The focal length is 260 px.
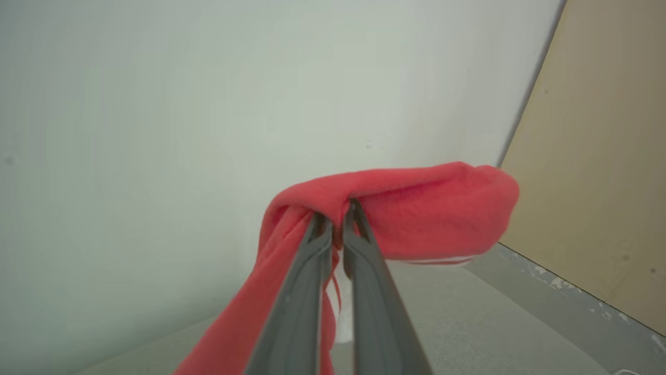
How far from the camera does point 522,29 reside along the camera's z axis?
812 mm

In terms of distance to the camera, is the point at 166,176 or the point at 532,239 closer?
the point at 166,176

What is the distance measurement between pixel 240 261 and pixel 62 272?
273 mm

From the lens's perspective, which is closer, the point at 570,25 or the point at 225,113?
the point at 225,113

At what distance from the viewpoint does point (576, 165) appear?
0.955 metres

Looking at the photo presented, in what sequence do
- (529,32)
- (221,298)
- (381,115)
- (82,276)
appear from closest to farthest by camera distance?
1. (82,276)
2. (221,298)
3. (381,115)
4. (529,32)

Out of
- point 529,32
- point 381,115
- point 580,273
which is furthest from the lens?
point 580,273

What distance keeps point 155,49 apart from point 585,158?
4.396 ft

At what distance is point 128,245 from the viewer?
38.6cm

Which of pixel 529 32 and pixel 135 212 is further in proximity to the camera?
pixel 529 32

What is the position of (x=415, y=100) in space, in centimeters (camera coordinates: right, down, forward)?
(21.0, -25.7, 64.7)

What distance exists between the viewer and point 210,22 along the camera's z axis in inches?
13.10

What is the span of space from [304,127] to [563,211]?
1157 mm

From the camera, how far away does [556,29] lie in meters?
0.923

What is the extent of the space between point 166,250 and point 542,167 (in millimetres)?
1354

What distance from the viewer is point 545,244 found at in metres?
1.094

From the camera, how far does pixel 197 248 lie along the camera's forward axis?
0.459 m

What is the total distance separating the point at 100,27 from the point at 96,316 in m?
0.432

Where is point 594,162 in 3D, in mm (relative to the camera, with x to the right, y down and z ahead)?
(975, -140, 903)

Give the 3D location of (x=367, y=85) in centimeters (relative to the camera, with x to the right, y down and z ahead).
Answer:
(7.0, -24.4, 53.4)

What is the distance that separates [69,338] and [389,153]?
2.432 ft

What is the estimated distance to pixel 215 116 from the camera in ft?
1.266

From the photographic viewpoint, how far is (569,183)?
98.3 centimetres
